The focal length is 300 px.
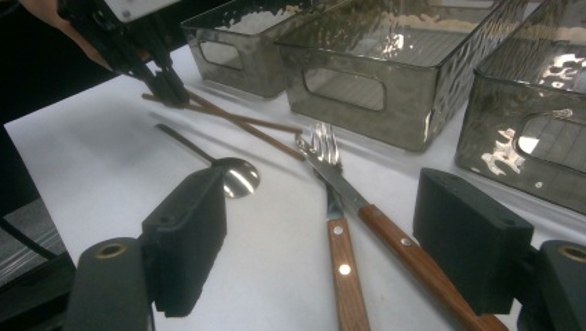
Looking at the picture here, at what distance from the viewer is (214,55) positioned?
14.87 inches

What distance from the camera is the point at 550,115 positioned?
0.528 ft

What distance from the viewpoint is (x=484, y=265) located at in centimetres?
7.2

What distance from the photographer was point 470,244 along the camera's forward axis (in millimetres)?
76

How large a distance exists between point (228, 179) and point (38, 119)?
14.03 inches

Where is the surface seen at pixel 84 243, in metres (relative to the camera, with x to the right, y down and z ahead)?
(-0.167, 0.063, 0.239)

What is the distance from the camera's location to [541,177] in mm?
184

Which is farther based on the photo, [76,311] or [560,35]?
[560,35]

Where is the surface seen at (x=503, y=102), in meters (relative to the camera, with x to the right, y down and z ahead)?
(0.123, -0.037, 0.174)

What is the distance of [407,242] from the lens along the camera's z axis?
0.178m

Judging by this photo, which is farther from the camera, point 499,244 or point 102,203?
point 102,203

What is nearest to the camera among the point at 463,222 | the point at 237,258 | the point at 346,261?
the point at 463,222

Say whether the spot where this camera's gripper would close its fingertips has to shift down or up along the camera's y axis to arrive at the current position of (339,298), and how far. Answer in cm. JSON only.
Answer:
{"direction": "down", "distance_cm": 6.5}

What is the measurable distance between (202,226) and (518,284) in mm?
76

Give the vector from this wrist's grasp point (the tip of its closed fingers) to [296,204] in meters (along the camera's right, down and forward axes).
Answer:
(-0.006, 0.024, 0.118)

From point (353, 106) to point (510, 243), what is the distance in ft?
0.675

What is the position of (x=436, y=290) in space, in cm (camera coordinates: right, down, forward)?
(7.5, 6.6, 15.7)

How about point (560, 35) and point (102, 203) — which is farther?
point (560, 35)

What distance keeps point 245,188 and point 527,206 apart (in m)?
0.202

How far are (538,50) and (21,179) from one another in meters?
1.404

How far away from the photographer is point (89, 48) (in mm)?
271

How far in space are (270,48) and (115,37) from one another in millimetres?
145

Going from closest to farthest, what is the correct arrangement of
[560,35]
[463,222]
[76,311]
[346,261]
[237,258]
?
[76,311] → [463,222] → [346,261] → [237,258] → [560,35]

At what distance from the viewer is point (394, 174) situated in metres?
0.236

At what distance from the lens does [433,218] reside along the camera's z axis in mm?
92

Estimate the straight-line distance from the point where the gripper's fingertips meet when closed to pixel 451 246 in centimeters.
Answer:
4.8

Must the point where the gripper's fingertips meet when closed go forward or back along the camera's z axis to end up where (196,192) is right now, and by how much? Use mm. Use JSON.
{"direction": "back", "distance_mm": 34}
